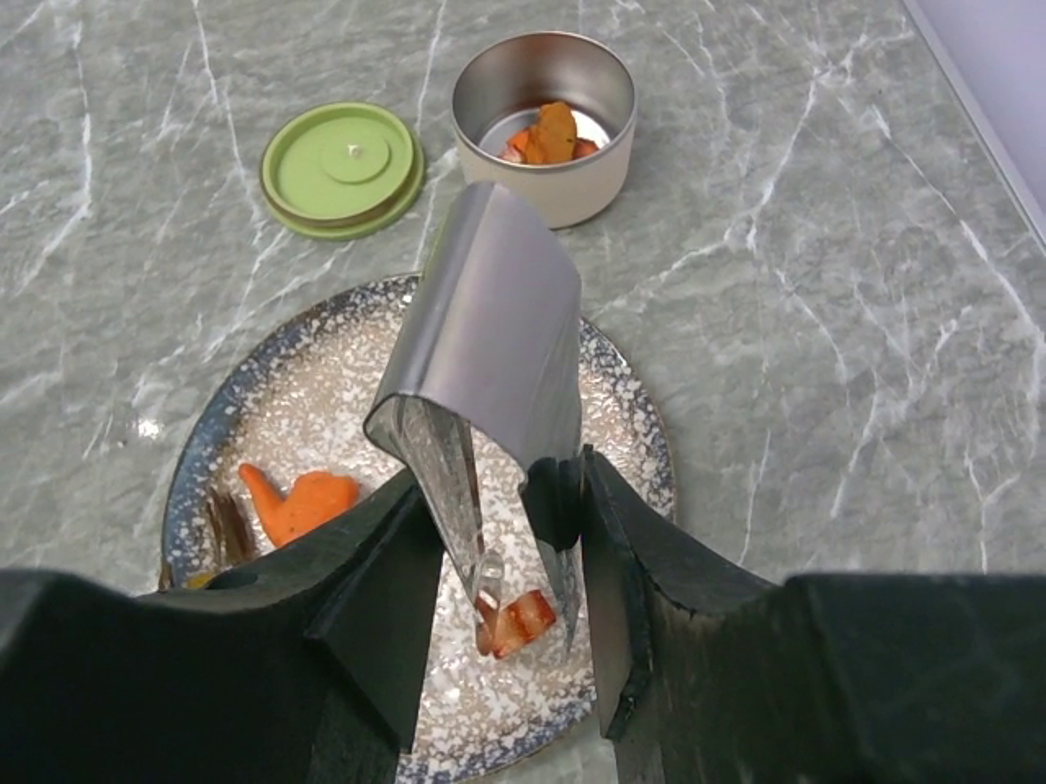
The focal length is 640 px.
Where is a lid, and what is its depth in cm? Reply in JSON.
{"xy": [344, 170], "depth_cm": 44.1}
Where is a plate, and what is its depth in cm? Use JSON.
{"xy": [288, 412], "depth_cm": 37.6}
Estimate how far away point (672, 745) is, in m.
0.062
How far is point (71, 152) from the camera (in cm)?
47.6
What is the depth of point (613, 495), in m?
0.113
